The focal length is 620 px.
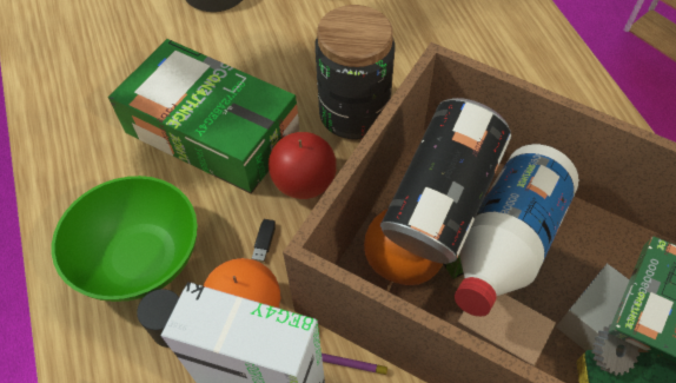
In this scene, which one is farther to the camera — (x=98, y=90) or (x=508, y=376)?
(x=98, y=90)

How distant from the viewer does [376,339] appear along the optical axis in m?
0.523

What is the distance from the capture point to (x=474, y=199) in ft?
1.568

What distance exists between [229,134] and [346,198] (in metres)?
0.152

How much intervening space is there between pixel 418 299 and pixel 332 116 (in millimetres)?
212

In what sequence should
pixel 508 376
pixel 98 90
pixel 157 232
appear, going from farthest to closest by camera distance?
1. pixel 98 90
2. pixel 157 232
3. pixel 508 376

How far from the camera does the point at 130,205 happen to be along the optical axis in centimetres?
62.3

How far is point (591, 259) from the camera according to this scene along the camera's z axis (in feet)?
1.963

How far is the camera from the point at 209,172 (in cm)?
66.1

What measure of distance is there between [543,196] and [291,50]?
375mm

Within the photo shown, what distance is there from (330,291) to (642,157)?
1.012 feet

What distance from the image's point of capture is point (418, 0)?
805mm

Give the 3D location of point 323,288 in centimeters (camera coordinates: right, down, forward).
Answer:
(-1.1, 7.6, 49.3)

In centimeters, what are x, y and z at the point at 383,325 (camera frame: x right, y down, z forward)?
(3.6, 10.6, 48.8)

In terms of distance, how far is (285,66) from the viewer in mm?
745

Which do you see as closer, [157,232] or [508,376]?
[508,376]

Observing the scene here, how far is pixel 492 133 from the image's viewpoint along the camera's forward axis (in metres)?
0.485

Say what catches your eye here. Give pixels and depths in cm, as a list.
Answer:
- box [249, 355]: 38.1 cm
- plug [264, 239]: 61.1 cm
- jar [353, 68]: 59.2 cm
